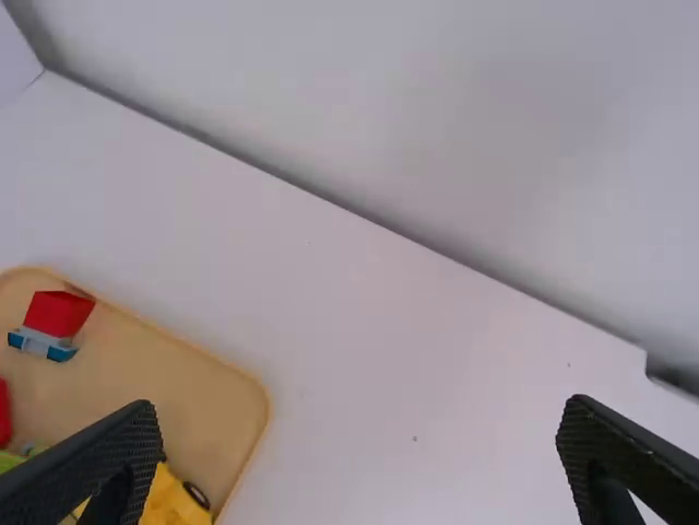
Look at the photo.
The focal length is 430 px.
From the camera, how far is the red block located at 60,313 (cm)?

34.4

Quick one: depth of the tray located at 165,377 (cm)?

35.9

Compute the norm of the vector from the red block located at 60,313 to pixel 236,73. Give it in cm.

25.8

what is distance of pixel 538,471 to the camera
Give it in cm.

37.3

What is the depth value of pixel 625,380 (cm)?

42.7

Q: distance between the tray located at 165,377 and pixel 305,418 (cm)?

12.3

How far is pixel 305,418 from me, looking through this camera (cm)?

36.4

